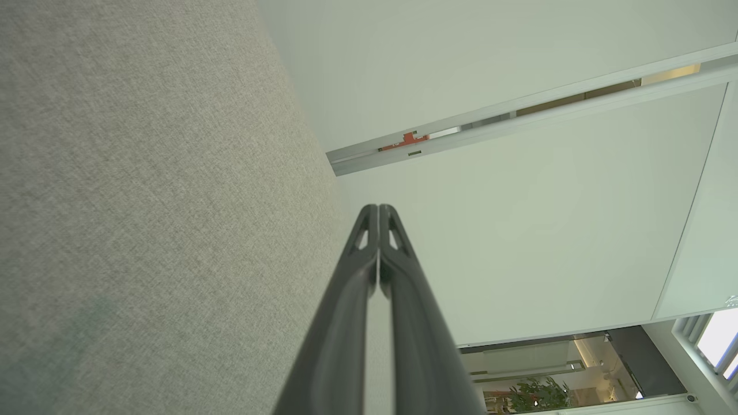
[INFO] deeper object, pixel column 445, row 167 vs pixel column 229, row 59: pixel column 445, row 167
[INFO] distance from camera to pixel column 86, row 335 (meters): 0.122
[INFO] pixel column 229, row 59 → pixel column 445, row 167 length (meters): 0.623
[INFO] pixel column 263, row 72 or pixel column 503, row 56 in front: pixel column 263, row 72
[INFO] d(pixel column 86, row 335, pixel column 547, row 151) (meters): 0.874
